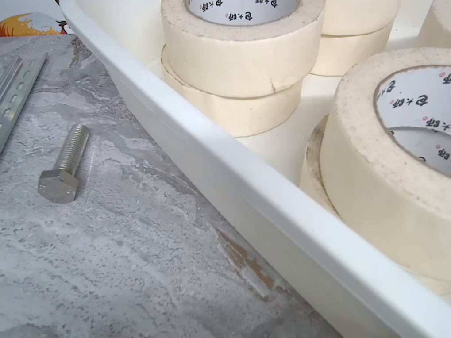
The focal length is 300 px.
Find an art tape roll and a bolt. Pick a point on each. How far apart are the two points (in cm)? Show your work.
Art tape roll: at (212, 32), depth: about 17.4 cm
Bolt: at (59, 183), depth: about 19.1 cm
Offset in the image plane: about 12.9 cm
Depth offset = 19.1 - 17.4 = 1.7 cm
Total distance = sqrt(offset in the image plane^2 + depth offset^2) = sqrt(12.9^2 + 1.7^2) = 13.0 cm
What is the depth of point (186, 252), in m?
0.176
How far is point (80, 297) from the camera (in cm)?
16.1
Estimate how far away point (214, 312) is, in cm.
15.4
